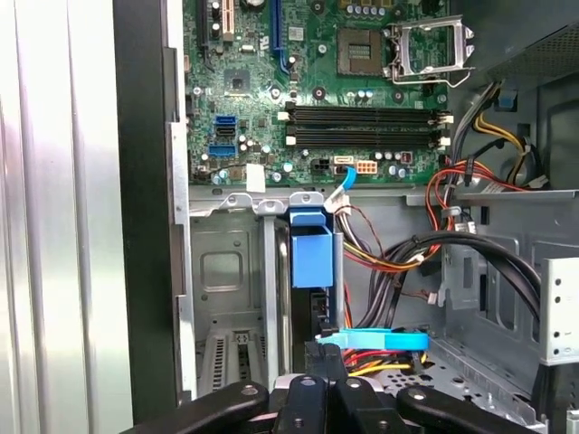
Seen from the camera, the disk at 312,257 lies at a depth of 18.4 cm.
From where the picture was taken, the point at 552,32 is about 24.1 cm away.
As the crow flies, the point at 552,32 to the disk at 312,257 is 23.0 cm.
